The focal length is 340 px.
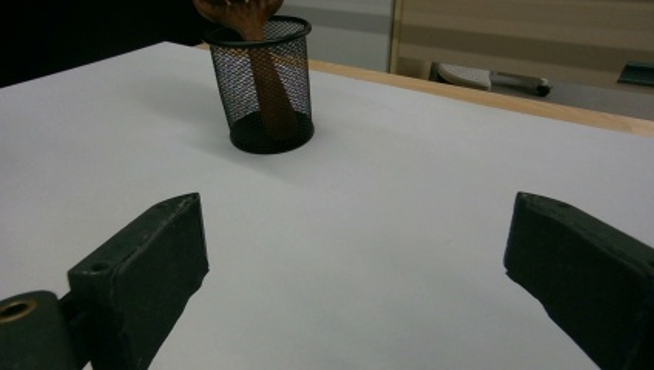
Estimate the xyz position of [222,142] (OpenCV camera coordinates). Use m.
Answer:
(-0.099, -0.042, 0.323)

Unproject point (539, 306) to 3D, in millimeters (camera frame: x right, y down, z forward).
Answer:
(115, 65, 179)

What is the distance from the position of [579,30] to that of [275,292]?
1.357 m

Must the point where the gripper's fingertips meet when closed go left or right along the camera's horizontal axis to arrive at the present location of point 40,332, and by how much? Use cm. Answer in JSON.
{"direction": "left", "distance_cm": 5.1}

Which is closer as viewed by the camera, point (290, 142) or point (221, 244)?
point (221, 244)

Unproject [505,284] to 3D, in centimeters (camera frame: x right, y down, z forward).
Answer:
(10.3, 5.7, 19.1)

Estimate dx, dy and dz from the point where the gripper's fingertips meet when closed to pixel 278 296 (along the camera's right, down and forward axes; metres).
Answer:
(-0.035, 0.054, 0.075)

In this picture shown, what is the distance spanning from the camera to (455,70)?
6.074 ft

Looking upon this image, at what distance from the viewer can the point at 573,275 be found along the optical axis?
7.6cm

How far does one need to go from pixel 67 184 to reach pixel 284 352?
0.239 meters

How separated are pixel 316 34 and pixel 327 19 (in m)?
0.097

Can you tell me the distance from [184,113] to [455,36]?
1241mm

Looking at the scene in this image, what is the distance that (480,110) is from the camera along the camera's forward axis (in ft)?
1.204

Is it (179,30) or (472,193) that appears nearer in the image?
(472,193)

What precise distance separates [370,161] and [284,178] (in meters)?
0.077

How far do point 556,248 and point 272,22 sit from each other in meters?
0.299

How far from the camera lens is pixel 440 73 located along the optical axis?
1924mm

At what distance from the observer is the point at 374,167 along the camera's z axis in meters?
0.285

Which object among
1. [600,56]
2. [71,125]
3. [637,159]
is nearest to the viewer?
[637,159]

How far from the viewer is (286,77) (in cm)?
27.4

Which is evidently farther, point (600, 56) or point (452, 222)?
point (600, 56)

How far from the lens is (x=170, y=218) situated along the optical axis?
0.242 feet

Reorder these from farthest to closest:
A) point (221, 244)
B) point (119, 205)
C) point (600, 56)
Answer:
point (600, 56)
point (119, 205)
point (221, 244)

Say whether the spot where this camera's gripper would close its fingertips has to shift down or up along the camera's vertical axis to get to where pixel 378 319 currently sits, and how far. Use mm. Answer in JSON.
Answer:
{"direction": "down", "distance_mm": 62}

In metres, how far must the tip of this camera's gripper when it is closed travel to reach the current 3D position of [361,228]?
0.119

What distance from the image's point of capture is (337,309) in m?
0.181

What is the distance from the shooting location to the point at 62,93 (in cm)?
43.0
